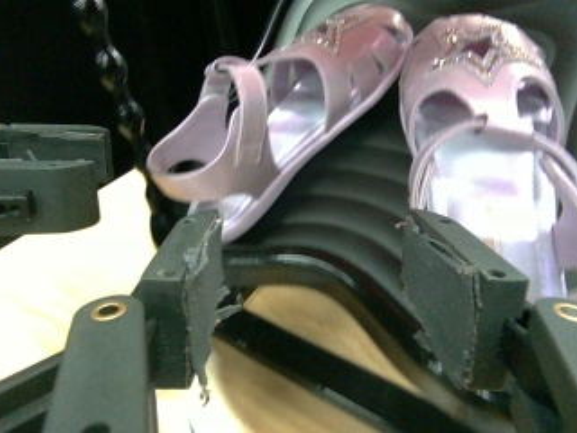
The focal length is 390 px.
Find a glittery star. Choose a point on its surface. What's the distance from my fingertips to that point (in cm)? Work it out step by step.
Where the fingertips would meet: at (309, 245), depth: about 11.2 cm
Glittery star: at (480, 49), depth: about 18.0 cm
Forward = object depth - fingertip depth = 18.0 - 11.2 = 6.8 cm
Right of the fingertips: about 8.5 cm
Down from the fingertips: about -8.6 cm
Straight-line distance = sqrt(forward^2 + right^2 + down^2) = sqrt(6.8^2 + 8.5^2 + (-8.6)^2) = 13.9 cm
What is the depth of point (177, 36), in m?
1.303
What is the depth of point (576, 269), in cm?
16.3
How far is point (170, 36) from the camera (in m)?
1.289
